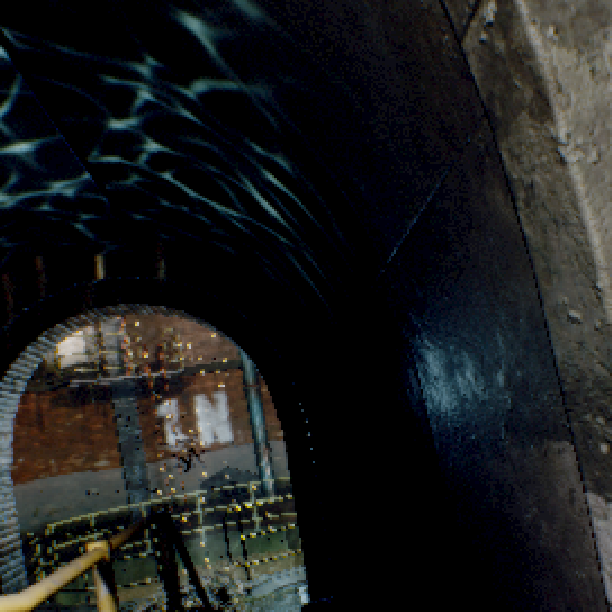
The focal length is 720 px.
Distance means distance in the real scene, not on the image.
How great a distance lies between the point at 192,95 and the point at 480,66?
3.15m

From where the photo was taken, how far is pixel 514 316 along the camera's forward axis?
7.08 feet

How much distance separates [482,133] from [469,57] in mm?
601

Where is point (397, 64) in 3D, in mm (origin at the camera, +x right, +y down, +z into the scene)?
(303, -748, 2403)

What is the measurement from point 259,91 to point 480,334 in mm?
1837

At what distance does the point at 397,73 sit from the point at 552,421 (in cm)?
123

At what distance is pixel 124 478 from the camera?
71.1 feet

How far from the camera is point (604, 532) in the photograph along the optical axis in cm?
128

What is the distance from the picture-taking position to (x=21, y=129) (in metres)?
5.15

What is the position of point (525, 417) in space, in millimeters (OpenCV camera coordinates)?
(703, 360, 2210)

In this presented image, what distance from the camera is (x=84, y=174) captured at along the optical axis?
6.01 m

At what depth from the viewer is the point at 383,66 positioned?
2506 mm

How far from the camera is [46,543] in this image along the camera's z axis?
65.0ft

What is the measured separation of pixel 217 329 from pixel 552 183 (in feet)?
24.1

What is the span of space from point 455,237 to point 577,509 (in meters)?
1.05

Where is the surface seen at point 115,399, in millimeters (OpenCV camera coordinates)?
(-5587, 2933, 22012)

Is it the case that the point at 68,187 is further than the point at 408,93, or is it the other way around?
the point at 68,187

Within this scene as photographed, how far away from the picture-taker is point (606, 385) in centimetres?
119

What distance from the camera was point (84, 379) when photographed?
71.3 ft
